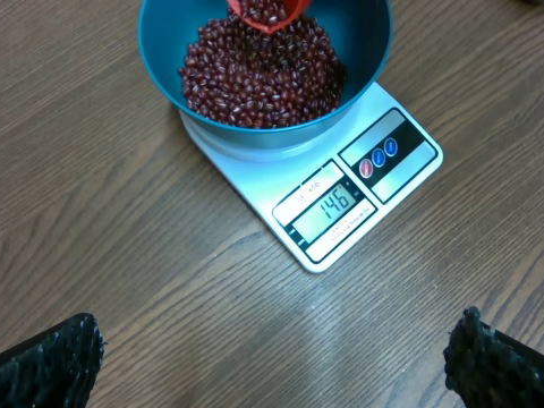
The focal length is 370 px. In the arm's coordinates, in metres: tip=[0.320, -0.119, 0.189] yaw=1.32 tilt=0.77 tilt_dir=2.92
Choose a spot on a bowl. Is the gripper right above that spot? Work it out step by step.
Bowl: at (356, 23)
Going straight down, the gripper lands at: (285, 329)
Gap right in the image ≈ 0.053 m
Gap up in the image ≈ 0.223 m
Image right, in the arm's axes = (cos(yaw), sin(yaw)) = (cos(1.32), sin(1.32)) = (0.248, 0.969)
Image up, in the arm's axes = (-sin(yaw), cos(yaw)) = (-0.969, 0.248)
Move = gap right · image right + gap up · image up = 0.053 · (0.248, 0.969) + 0.223 · (-0.969, 0.248) = (-0.203, 0.107) m
New position = tip + move = (0.320, -0.119) + (-0.203, 0.107) = (0.117, -0.012) m
Distance to move = √((-0.203)² + 0.107²) = 0.229 m
Lined up (within 0.02 m)? 0.229 ≥ 0.02, so no
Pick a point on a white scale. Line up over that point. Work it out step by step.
White scale: at (323, 186)
Going straight down, the gripper lands at: (285, 329)
Gap right in the image ≈ 0.030 m
Gap up in the image ≈ 0.109 m
Image right, in the arm's axes = (cos(yaw), sin(yaw)) = (cos(1.32), sin(1.32)) = (0.248, 0.969)
Image up, in the arm's axes = (-sin(yaw), cos(yaw)) = (-0.969, 0.248)
Move = gap right · image right + gap up · image up = 0.030 · (0.248, 0.969) + 0.109 · (-0.969, 0.248) = (-0.098, 0.056) m
New position = tip + move = (0.320, -0.119) + (-0.098, 0.056) = (0.222, -0.063) m
Distance to move = √((-0.098)² + 0.056²) = 0.113 m
Lined up to begin with (within 0.02 m)? 0.113 ≥ 0.02, so no
